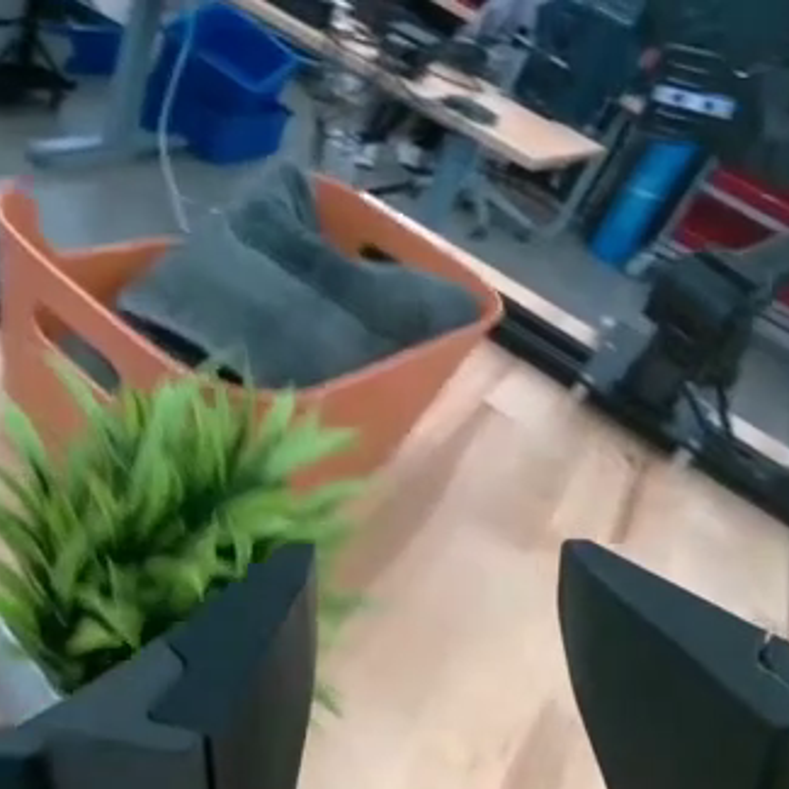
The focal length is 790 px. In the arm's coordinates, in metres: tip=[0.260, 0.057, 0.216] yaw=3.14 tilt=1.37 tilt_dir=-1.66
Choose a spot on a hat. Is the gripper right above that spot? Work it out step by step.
Hat: at (294, 273)
Where the gripper would land: below the image
Error right in the image ≈ -0.019 m
Error up in the image ≈ 0.331 m
Image right, in the arm's axes = (cos(yaw), sin(yaw)) = (cos(3.14), sin(3.14)) = (-1.000, 0.002)
Image up, in the arm's axes = (-sin(yaw), cos(yaw)) = (-0.002, -1.000)
Move = error right × image right + error up × image up = -0.019 × (-1.000, 0.002) + 0.331 × (-0.002, -1.000) = (0.018, -0.331) m
Target = tip + move = (0.260, 0.057) + (0.018, -0.331) = (0.278, -0.274) m
Distance to move = √(0.018² + (-0.331)²) = 0.331 m
Lined up (within 0.02 m)? 0.331 ≥ 0.02, so no
